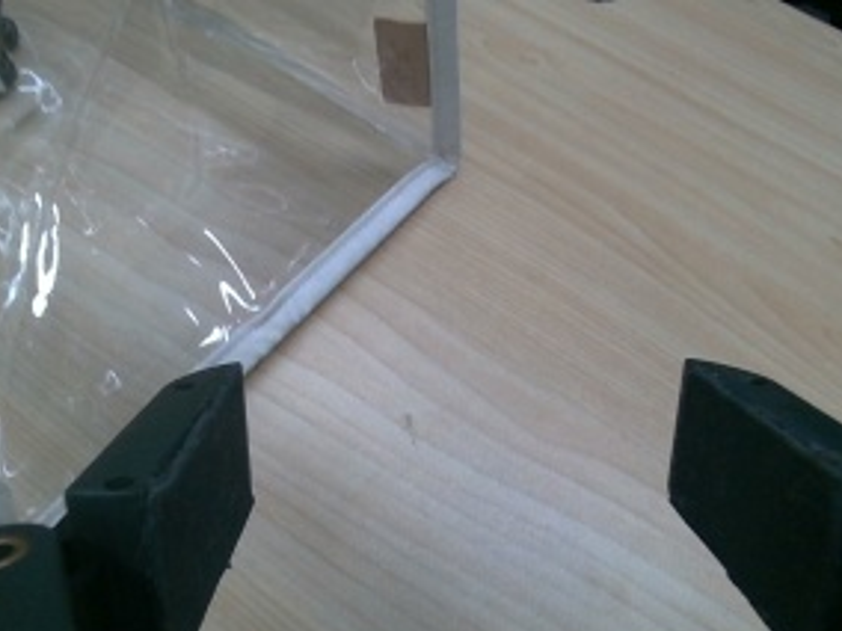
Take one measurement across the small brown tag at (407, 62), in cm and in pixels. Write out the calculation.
Physical size ≈ 1.8 cm
Edges: (378, 62), (428, 62)
Size in pixels = 428 − 378 = 50 px
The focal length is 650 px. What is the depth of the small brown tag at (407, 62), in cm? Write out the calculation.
Distance from the camera = focal length × physical size ÷ size in pixels = 650 × 1.8 ÷ 50 = 23.4 cm
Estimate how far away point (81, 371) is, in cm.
18.3
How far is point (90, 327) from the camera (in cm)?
19.1
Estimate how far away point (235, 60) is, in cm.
26.5
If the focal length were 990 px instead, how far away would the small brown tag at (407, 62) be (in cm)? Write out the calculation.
Distance from the camera = focal length × physical size ÷ size in pixels = 990 × 1.8 ÷ 50 = 35.6 cm
